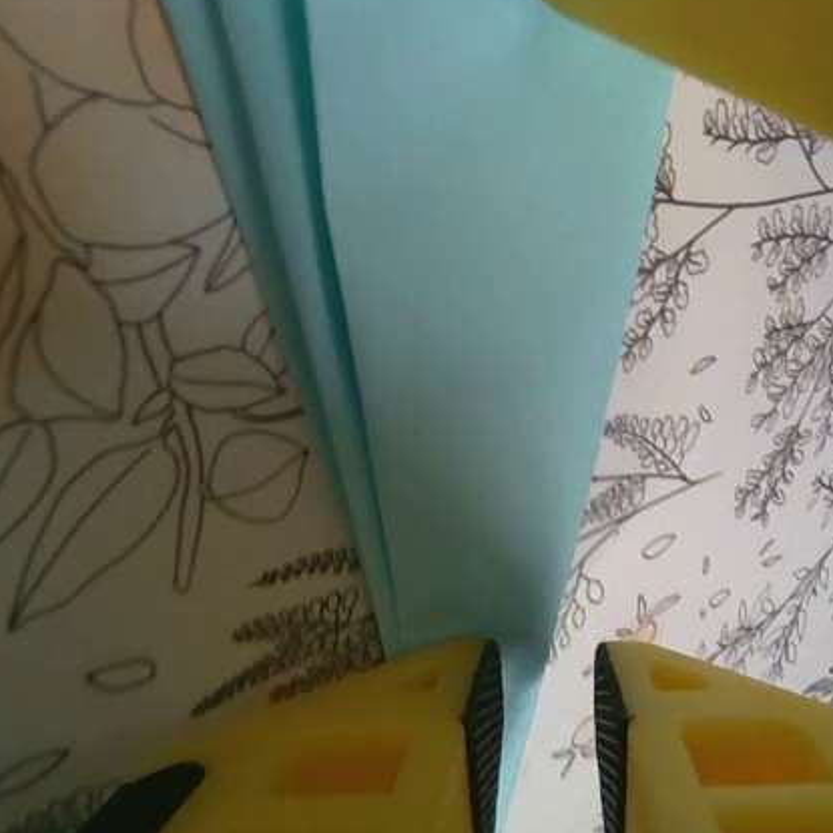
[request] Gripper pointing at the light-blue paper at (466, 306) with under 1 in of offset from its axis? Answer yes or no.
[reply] No.
